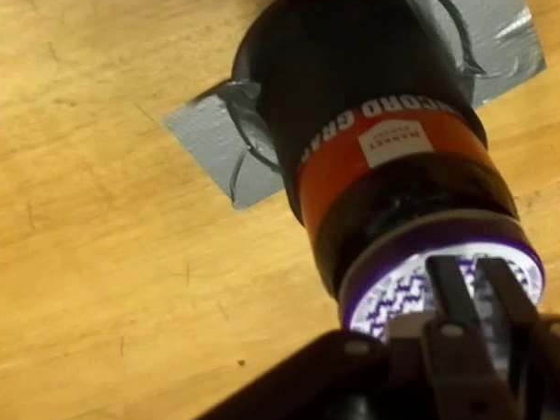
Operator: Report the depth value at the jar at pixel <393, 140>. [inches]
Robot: About 8.5 in
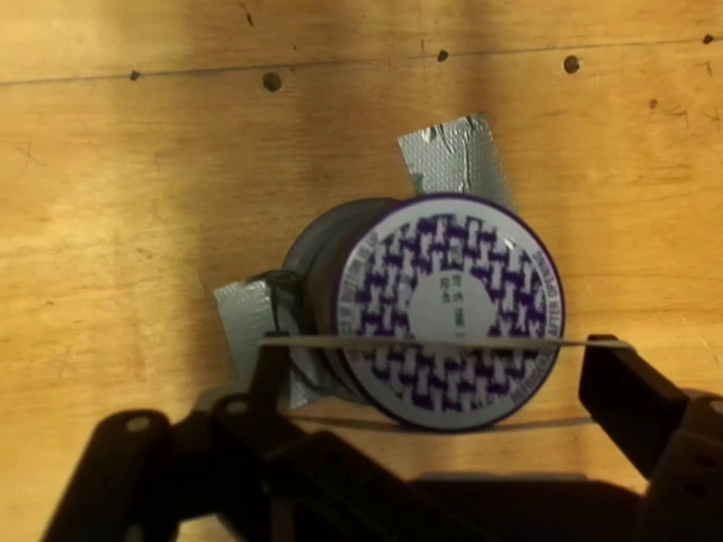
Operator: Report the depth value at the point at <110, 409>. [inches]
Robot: About 10.7 in
